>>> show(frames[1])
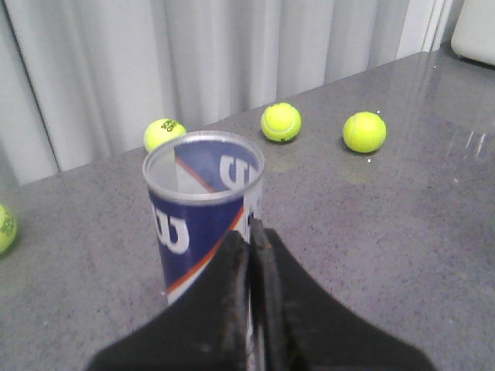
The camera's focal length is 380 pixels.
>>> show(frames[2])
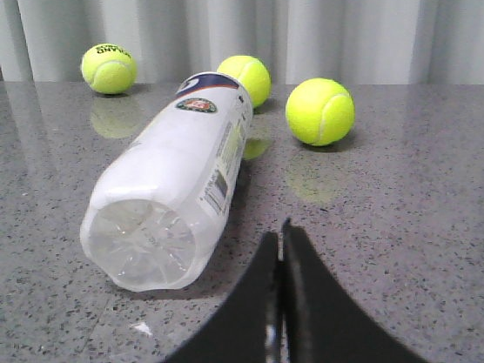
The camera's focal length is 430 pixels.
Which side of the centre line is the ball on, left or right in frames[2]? right
